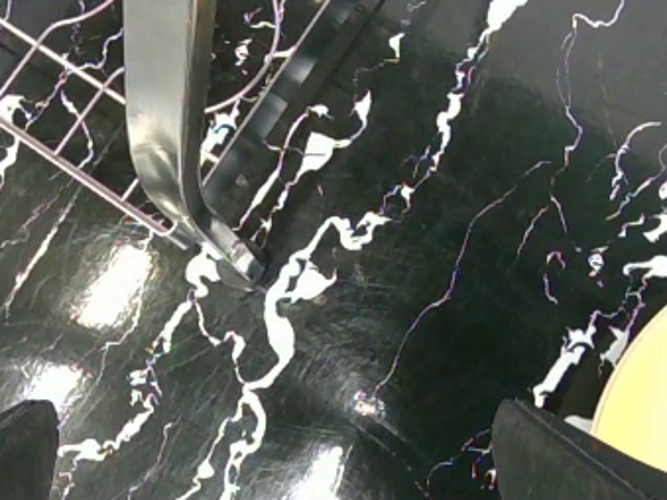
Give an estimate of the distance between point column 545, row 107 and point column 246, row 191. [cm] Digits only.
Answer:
14.2
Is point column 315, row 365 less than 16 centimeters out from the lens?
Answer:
no
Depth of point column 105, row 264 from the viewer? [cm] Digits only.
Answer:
36.5
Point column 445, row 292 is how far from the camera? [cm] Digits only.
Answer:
35.0
